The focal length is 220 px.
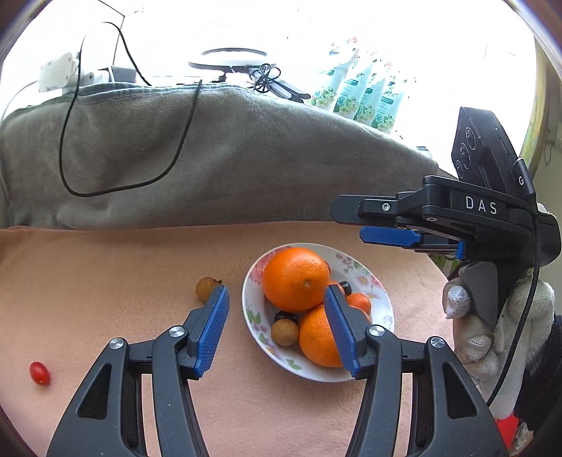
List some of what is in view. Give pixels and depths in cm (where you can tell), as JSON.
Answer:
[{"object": "dark fruit", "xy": [286, 316], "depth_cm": 19.8}, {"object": "floral plate", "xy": [383, 306], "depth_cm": 23.1}, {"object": "cherry tomato", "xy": [39, 373]}, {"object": "grey blanket", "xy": [211, 158], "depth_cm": 22.2}, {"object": "black cable", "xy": [60, 158]}]

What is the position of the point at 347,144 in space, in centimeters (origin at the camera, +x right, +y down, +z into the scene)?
(9.9, -12.6, 27.4)

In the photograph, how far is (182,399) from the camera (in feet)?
0.143

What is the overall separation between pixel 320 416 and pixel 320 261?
150 mm

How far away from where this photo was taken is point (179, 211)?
0.240 metres

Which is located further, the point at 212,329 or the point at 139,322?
the point at 139,322

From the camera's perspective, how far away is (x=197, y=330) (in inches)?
3.05

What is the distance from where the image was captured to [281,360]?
0.160 meters

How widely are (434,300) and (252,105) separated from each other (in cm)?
40.8

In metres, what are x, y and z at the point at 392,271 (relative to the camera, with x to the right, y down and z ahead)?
(0.198, 0.065, 0.329)

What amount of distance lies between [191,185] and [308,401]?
25.4 centimetres

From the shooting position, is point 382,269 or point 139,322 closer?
point 139,322

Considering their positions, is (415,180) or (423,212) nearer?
(423,212)

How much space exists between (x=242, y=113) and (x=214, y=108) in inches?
1.23

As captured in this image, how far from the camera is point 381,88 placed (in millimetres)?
395

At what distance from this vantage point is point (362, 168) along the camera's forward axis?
0.314m

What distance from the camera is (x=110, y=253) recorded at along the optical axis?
8.52 inches

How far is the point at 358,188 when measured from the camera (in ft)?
1.119
